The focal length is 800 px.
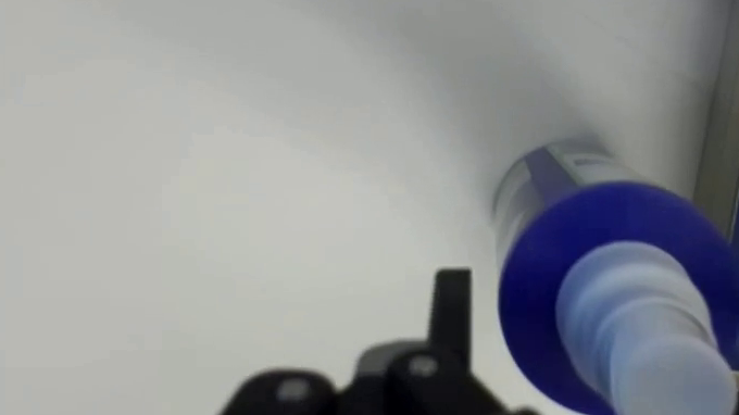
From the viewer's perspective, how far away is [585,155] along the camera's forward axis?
0.25m

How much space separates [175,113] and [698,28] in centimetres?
20.0

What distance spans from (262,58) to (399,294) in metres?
0.10

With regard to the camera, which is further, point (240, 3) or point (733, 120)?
point (240, 3)

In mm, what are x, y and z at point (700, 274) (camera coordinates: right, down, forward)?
(69, 14, 158)

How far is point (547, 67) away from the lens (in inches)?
11.59

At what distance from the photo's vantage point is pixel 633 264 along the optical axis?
0.478 ft

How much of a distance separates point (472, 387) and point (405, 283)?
20.1 cm

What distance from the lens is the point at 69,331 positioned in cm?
33.8

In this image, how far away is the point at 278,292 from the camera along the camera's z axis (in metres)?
0.32

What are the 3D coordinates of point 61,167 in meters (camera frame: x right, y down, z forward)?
(-0.117, -0.015, 0.328)

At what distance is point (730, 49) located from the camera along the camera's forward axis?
27.3 cm

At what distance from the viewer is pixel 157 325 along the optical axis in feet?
1.09

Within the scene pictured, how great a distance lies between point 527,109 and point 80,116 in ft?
0.56

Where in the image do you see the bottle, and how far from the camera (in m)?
(535,334), 0.167 m

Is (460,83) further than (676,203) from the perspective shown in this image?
Yes

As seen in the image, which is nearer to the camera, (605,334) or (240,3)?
(605,334)

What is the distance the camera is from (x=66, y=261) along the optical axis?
334 mm
